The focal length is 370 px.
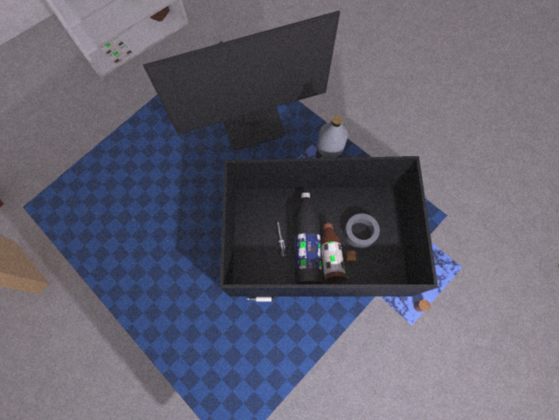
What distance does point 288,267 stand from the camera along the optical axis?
1.256 m

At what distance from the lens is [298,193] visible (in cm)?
134.8

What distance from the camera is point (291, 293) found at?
1143 mm

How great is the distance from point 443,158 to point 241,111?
4.401 ft

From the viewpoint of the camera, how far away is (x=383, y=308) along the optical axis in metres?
1.867

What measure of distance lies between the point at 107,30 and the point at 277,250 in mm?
1888

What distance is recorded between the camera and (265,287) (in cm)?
101.8

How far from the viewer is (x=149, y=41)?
2.440m

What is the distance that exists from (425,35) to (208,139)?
1788 mm

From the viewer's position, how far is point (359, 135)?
2203 millimetres

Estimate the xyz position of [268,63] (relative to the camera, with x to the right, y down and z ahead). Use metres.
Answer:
(-0.036, -0.454, 1.154)

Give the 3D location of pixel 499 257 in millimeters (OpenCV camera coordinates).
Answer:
(1130, 248, 1953)

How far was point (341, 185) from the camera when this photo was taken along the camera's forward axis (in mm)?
1336

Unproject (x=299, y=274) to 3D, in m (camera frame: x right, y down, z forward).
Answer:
(0.062, 0.209, 1.173)

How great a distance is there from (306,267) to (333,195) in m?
0.311

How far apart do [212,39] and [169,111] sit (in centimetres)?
149.1

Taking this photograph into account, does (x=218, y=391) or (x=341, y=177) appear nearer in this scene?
(x=218, y=391)

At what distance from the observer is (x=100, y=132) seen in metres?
2.226

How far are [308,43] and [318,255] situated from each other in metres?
0.658
